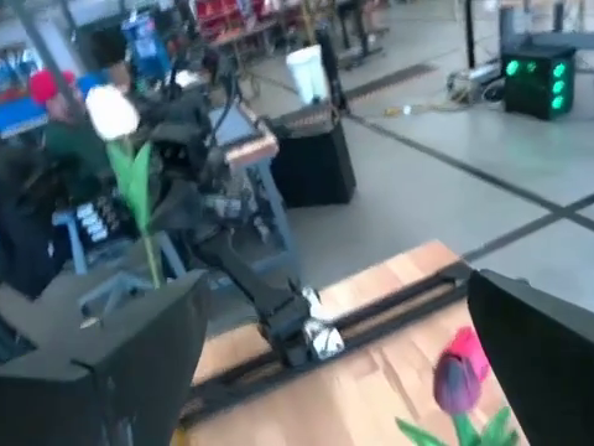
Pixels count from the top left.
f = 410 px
- Would the gripper have to move left or right to meet the cream tulip?
- left
- Gripper vs the cream tulip in the camera picture: move up or move down to point straight at it?
- up
- Tell me how far into the scene the cream tulip sits, measured from the camera.
- 37.3 cm
